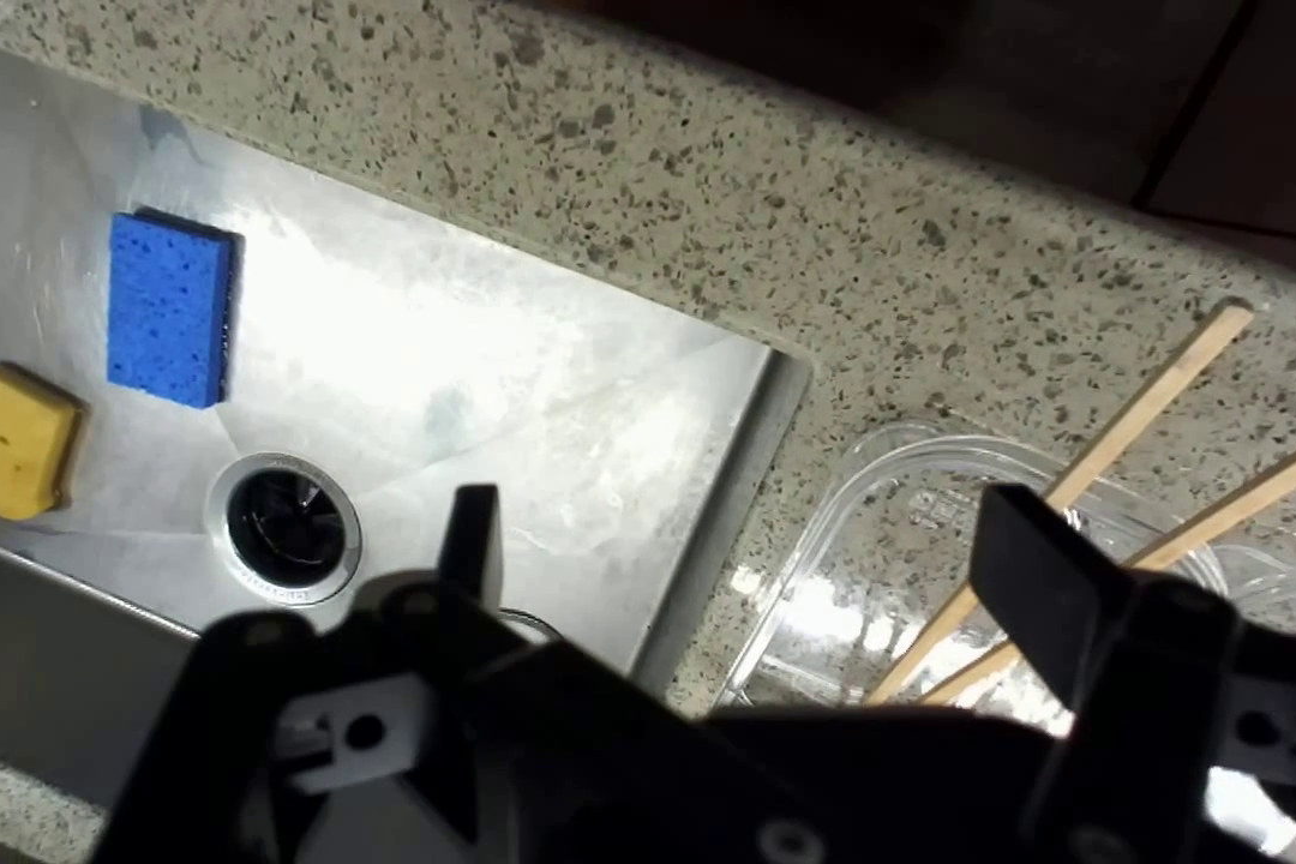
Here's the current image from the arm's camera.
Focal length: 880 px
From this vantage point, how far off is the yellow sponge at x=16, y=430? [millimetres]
The camera is 612 mm from the yellow sponge at x=16, y=430.
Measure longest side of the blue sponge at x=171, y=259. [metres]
About 0.114 m, I think.
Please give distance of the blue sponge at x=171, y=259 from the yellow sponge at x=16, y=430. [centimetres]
I'd say 18.3 cm.
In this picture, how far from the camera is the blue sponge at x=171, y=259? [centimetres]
55.1 cm from the camera.
